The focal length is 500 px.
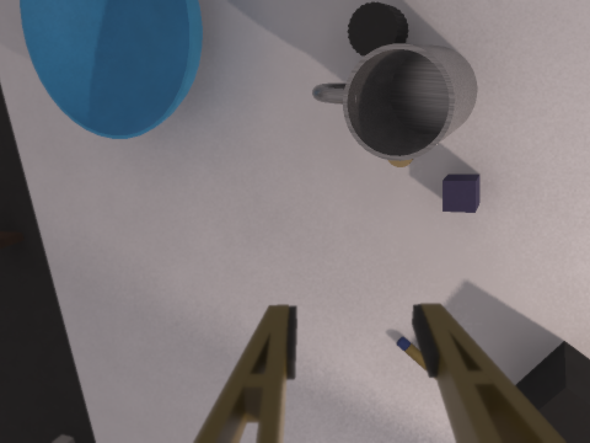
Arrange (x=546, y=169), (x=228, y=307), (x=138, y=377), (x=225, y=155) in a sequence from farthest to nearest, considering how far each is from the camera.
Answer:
(x=138, y=377) → (x=228, y=307) → (x=225, y=155) → (x=546, y=169)

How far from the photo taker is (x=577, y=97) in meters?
0.334

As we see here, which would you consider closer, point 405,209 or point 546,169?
point 546,169

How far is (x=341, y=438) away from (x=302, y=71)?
0.362 meters

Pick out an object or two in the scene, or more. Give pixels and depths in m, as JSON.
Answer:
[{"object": "mug", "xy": [405, 99], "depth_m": 0.382}, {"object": "bowl", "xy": [114, 59], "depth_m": 0.493}, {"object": "block", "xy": [578, 398], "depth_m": 0.329}, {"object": "cube", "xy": [461, 192], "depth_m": 0.363}, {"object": "cap", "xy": [376, 27], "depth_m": 0.351}]

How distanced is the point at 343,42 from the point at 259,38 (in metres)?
0.076

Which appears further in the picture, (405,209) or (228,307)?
(228,307)

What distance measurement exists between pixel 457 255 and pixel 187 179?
0.268 metres

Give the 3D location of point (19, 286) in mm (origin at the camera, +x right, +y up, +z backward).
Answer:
(-1194, -279, -2233)

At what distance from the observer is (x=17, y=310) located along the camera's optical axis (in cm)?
229.3

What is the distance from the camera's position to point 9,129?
77.15 inches

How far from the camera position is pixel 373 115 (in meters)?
0.347

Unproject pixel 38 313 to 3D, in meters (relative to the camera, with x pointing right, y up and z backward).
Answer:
(-1.108, -0.396, -2.228)

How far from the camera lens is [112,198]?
0.559 m

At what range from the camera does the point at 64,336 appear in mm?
2195

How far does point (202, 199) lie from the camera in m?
0.504

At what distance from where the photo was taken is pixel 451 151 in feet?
1.251

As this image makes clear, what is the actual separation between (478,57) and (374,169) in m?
0.115
